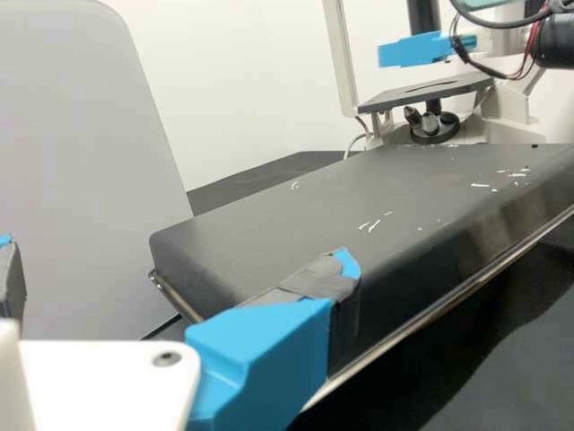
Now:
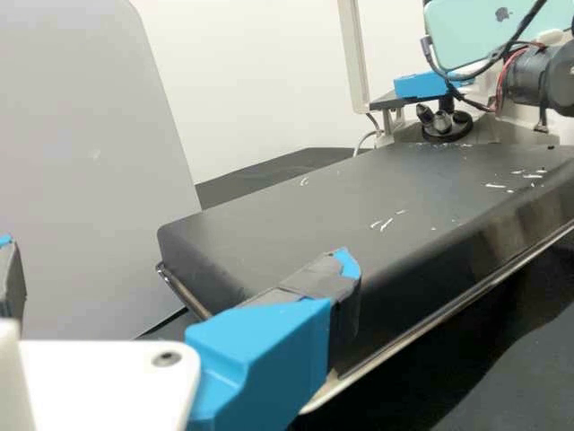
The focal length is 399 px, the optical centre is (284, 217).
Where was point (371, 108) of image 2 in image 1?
[360, 111]
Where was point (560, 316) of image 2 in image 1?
[547, 311]
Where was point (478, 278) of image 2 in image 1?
[465, 276]
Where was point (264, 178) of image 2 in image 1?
[256, 182]
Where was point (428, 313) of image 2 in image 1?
[417, 312]
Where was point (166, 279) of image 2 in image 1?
[159, 286]
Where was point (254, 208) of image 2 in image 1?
[245, 213]
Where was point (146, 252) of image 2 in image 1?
[139, 260]
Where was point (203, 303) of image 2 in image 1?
[196, 310]
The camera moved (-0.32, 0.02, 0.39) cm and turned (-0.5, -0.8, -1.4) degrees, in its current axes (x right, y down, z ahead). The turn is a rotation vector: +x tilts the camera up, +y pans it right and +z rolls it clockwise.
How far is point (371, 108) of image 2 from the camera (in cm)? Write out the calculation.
In image 1: (360, 111)
Lens distortion: small
Without the rotation = (360, 111) rotated by (0.5, 0.8, 1.4) degrees = (369, 109)
Parallax in x = 369 - 371 = -2 px, too small to triangulate
Estimated depth: about 62.7 cm
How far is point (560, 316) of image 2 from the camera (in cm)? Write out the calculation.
In image 1: (547, 311)
Lens distortion: too large to triangulate
Estimated depth: about 33.6 cm
